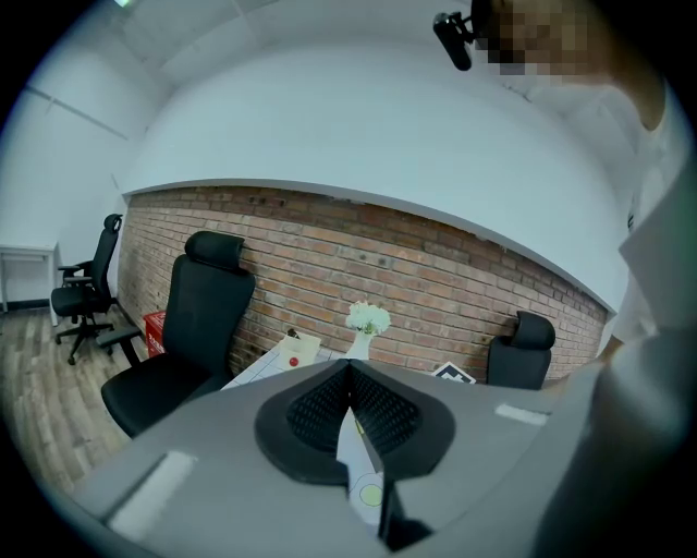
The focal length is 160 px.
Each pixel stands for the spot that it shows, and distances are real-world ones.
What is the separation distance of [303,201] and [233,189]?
1.571ft

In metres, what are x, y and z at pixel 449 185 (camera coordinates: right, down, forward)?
(0.399, -0.359, 0.534)

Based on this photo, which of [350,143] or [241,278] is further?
[241,278]

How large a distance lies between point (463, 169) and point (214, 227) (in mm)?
1311

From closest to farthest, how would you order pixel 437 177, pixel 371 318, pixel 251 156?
pixel 371 318, pixel 437 177, pixel 251 156

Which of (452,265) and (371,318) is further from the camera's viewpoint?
(452,265)

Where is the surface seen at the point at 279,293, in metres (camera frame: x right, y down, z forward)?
(-0.324, 0.078, 0.749)

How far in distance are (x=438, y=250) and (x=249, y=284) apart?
2.840 feet

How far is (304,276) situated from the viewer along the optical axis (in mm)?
736

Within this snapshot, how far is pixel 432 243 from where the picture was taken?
2.219 feet

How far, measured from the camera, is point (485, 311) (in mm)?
650

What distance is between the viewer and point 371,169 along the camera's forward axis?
562 mm

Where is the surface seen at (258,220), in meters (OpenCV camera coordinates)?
(-0.456, -0.293, 0.762)

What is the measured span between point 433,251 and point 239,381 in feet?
2.842

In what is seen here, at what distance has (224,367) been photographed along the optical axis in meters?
0.604

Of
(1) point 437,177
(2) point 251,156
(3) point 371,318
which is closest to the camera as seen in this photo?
(3) point 371,318

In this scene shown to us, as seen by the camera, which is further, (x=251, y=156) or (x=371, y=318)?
(x=251, y=156)

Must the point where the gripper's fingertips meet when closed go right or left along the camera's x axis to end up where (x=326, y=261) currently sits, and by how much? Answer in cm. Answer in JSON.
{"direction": "left", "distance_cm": 10.2}

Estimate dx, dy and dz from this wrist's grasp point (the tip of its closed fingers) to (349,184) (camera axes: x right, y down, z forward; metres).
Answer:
(-0.001, -0.403, 0.461)

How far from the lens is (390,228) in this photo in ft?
2.277

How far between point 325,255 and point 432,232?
497mm

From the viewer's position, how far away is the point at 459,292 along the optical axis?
0.665 metres

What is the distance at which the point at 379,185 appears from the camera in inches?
22.05

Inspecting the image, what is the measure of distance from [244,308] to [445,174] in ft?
3.393

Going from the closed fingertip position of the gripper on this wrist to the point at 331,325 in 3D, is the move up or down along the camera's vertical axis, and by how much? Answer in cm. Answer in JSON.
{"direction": "down", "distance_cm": 16.3}

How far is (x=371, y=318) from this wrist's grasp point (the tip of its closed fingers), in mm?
371

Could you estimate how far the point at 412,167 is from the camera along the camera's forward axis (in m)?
0.547
